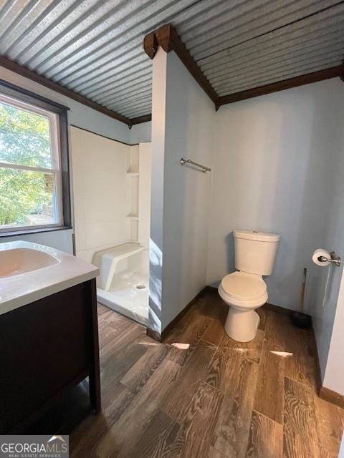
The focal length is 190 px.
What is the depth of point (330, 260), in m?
1.189
